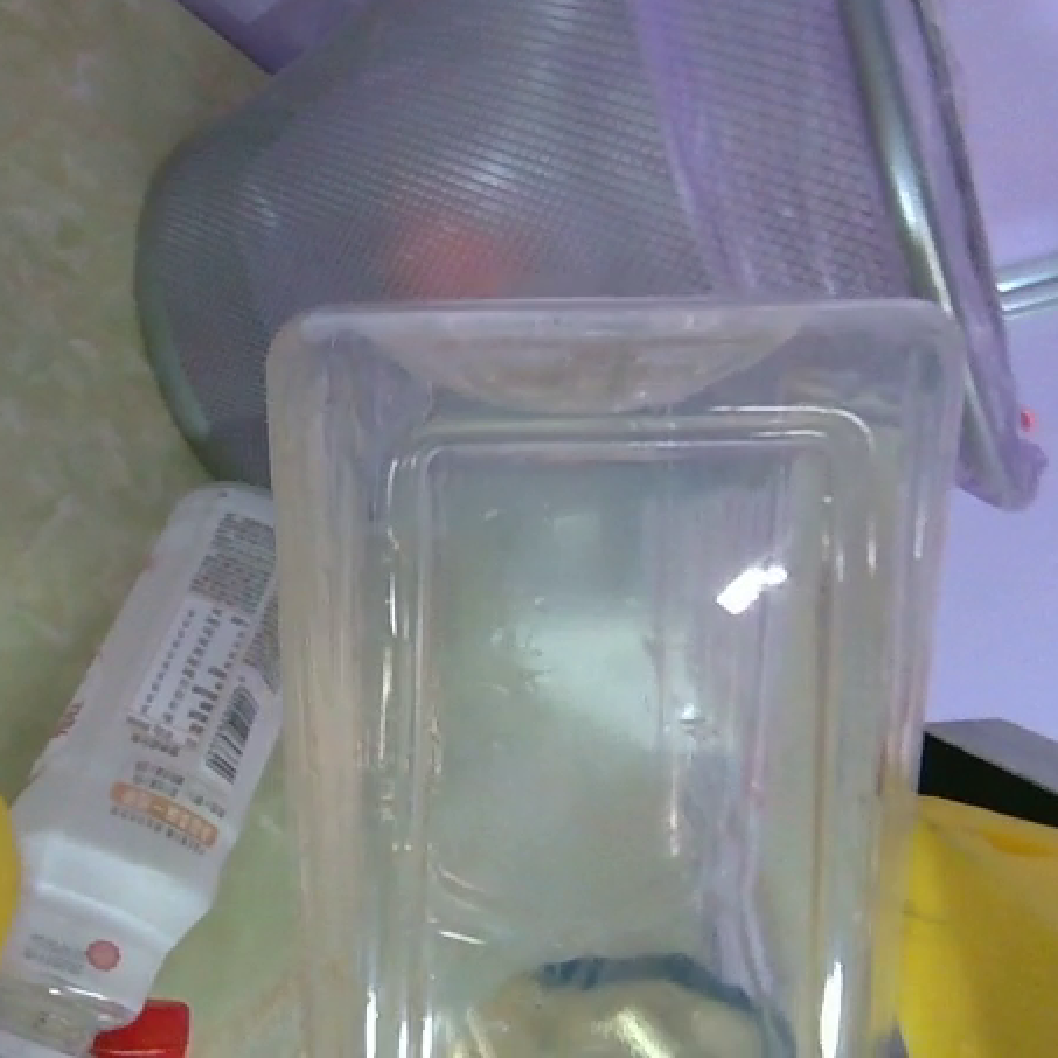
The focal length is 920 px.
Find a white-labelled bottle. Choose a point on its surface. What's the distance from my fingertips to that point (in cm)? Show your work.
Where the fingertips would meet: pixel (433, 783), depth ≈ 9.5 cm
White-labelled bottle: pixel (155, 732), depth ≈ 27.8 cm
Forward = object depth - fingertip depth = 27.8 - 9.5 = 18.3 cm
Right of the fingertips ≈ -8.2 cm
Down from the fingertips ≈ 4.2 cm
Total distance = √(forward² + right² + down²) = √(18.3² + (-8.2)² + 4.2²) = 20.5 cm
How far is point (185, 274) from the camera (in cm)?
35.9
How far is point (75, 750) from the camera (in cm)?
27.5
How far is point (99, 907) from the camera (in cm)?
25.2
